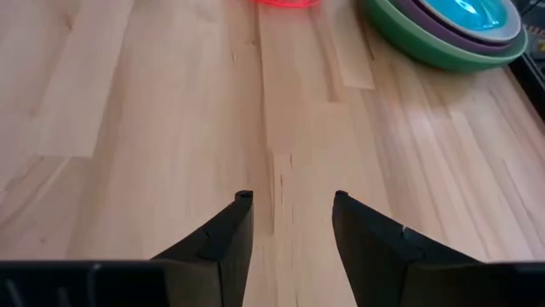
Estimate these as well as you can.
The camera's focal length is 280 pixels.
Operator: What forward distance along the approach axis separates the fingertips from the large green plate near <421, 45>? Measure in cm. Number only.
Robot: 26.0
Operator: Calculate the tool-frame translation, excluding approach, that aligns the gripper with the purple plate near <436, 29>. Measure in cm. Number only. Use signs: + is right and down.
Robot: [18.7, -8.2]
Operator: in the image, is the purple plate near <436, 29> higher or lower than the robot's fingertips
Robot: higher
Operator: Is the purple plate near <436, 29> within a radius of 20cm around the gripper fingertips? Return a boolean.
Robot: false
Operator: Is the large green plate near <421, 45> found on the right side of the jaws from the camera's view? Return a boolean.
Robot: true
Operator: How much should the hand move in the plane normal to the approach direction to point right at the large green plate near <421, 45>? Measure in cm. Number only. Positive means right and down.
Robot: [17.0, -6.4]
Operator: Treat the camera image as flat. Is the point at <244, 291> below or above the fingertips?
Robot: below
